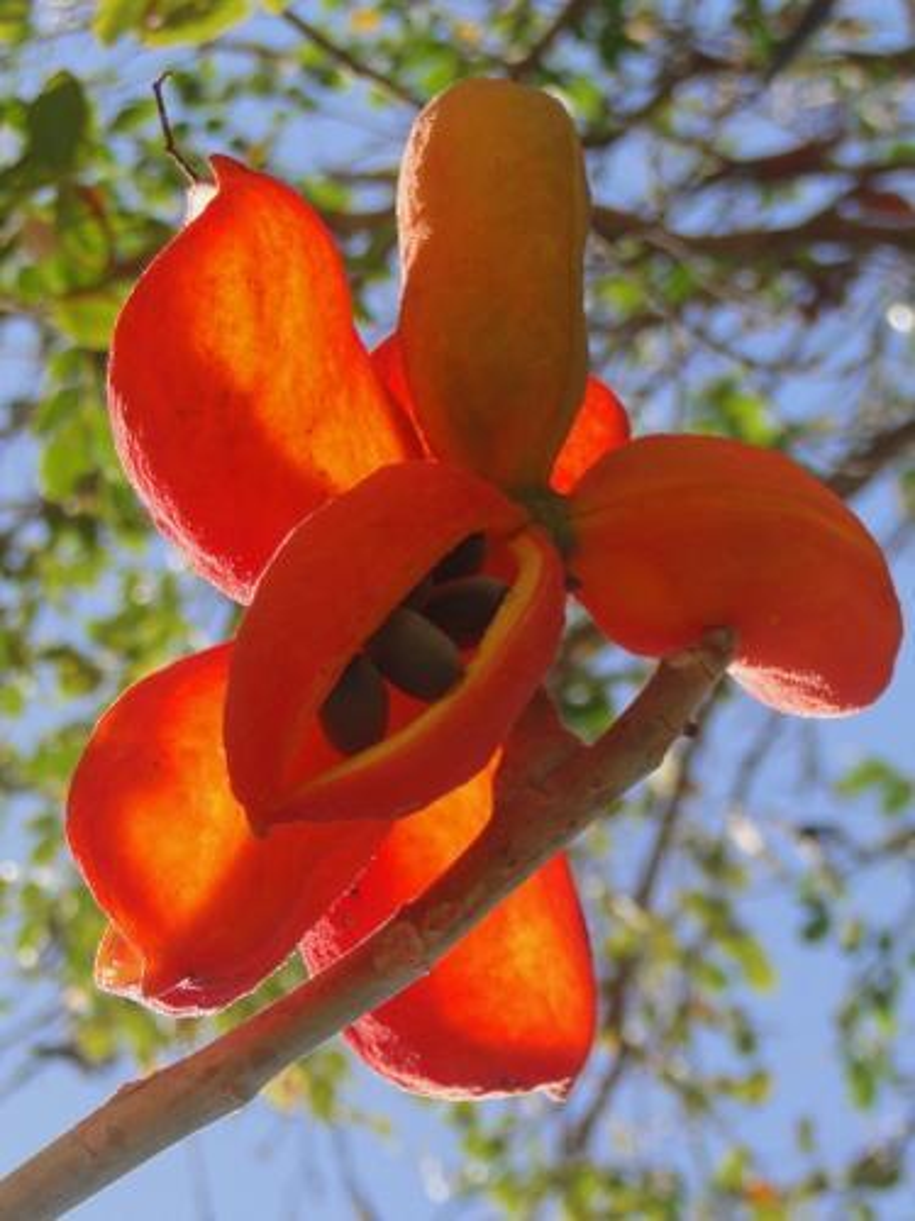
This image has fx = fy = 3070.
Which of the thin twig at pixel 169,133 or the black seed at pixel 416,655 is the shorter distance from the camera?
A: the black seed
B: the thin twig
A
Before the grasp: does the yellow-orange pod at pixel 496,277 fit within a 2cm grip aperture?
A: Yes
B: No
B
need width of the black seed at pixel 416,655
In centimeters, please.
1.2cm.
